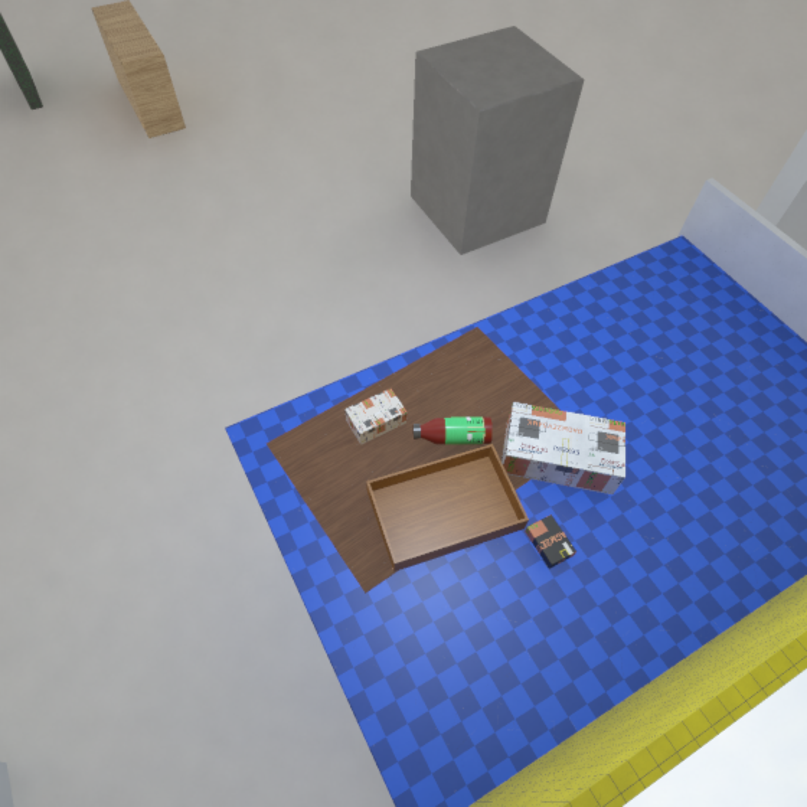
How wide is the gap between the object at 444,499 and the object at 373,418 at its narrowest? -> Approximately 4.0 in
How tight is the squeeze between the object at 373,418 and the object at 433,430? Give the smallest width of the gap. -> Approximately 1.0 in
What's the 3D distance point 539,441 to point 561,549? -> Approximately 7.8 in
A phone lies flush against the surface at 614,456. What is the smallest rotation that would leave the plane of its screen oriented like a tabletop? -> Approximately 0 degrees
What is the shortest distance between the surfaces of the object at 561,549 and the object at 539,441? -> Approximately 3.0 in
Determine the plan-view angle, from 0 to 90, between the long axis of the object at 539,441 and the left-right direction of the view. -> Approximately 12 degrees
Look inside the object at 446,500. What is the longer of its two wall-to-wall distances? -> Approximately 9.5 in
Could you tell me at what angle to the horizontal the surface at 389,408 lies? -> Approximately 1 degree
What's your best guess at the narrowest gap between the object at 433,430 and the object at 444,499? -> Approximately 0.5 in
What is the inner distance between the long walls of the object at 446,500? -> Approximately 6.0 in
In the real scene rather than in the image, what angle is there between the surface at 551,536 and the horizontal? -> Approximately 0 degrees
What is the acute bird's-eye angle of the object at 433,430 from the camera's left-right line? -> Approximately 2 degrees
